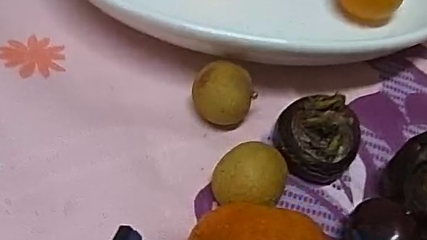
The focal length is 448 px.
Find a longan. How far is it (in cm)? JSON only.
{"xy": [221, 101], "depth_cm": 17.0}
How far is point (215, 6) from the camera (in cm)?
22.0
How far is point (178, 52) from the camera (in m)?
0.20
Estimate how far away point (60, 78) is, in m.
0.18
